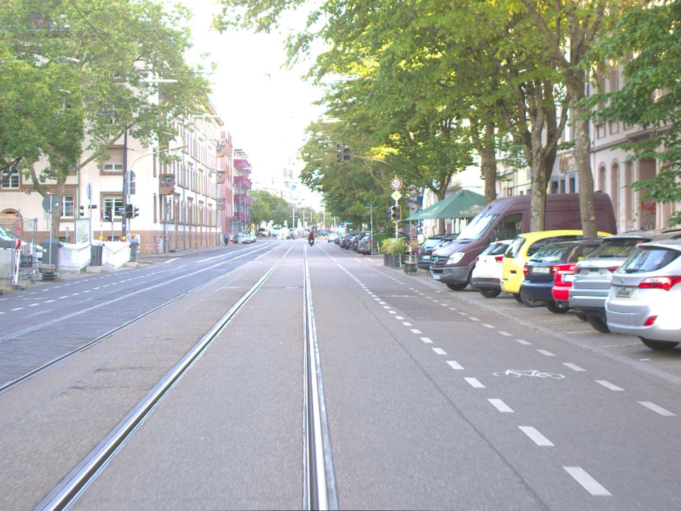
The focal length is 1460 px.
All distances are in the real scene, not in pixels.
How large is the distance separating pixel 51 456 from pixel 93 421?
1.88m

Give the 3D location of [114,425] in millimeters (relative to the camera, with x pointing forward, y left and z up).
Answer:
(11556, 1791, -1340)

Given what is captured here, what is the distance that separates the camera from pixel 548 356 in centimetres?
1890

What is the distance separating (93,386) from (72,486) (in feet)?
19.3

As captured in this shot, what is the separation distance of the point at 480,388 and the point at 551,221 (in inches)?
923

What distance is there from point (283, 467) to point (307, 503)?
127 centimetres

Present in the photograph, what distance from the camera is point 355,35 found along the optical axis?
41.1 metres

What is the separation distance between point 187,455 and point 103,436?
122 cm

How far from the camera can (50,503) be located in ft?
27.2

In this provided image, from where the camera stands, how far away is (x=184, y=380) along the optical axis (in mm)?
15171

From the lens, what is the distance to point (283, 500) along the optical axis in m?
8.29

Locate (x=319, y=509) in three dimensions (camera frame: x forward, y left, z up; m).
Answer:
(8.09, 0.12, -1.40)

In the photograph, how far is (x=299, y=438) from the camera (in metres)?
10.8

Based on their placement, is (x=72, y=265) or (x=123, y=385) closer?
(x=123, y=385)

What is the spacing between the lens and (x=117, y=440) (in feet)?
35.1

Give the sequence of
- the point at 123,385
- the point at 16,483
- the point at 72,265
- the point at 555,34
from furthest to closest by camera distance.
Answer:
the point at 72,265 > the point at 555,34 > the point at 123,385 > the point at 16,483

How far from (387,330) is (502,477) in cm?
1387

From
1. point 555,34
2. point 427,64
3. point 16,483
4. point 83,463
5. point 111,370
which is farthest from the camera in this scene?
point 427,64

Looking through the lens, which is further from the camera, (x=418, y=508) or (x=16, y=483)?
(x=16, y=483)

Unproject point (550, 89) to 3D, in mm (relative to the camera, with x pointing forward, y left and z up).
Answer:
(37158, -5341, 4194)

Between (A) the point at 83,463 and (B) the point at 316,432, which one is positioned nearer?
(A) the point at 83,463

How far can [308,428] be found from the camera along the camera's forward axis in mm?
11352

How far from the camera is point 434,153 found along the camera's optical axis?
5862cm
